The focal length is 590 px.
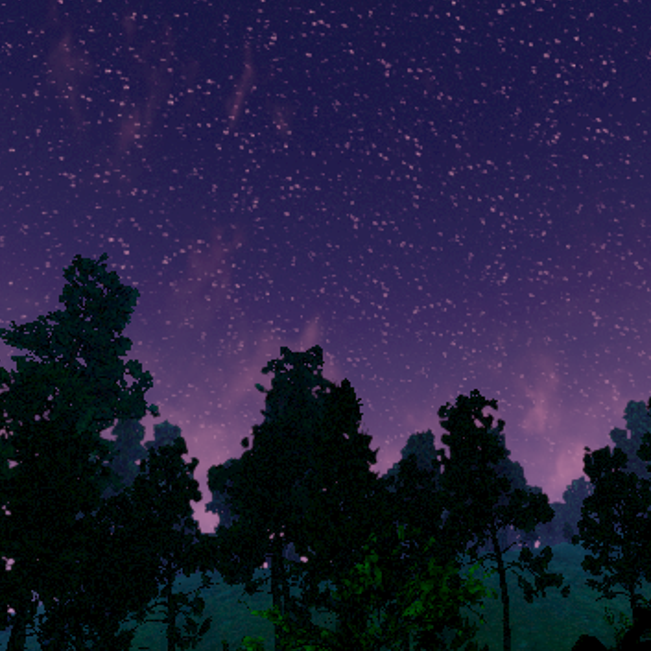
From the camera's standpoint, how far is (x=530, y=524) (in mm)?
49599

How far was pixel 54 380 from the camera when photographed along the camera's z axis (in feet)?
211

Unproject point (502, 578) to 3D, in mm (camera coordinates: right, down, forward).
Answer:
(15646, 22390, 48671)

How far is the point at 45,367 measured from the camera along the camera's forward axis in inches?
2576

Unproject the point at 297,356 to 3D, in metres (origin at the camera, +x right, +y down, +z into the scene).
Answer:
(-3.18, 4.17, 73.63)

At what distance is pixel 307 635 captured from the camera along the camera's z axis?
19.8 metres

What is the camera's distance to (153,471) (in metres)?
59.7

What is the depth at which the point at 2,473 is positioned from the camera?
61.2 m

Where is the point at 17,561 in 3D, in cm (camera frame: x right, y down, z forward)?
(-2428, 1898, 4794)

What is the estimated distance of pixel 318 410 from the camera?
6803 cm

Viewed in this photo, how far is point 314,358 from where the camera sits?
7325 cm

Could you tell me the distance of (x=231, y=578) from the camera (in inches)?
2100
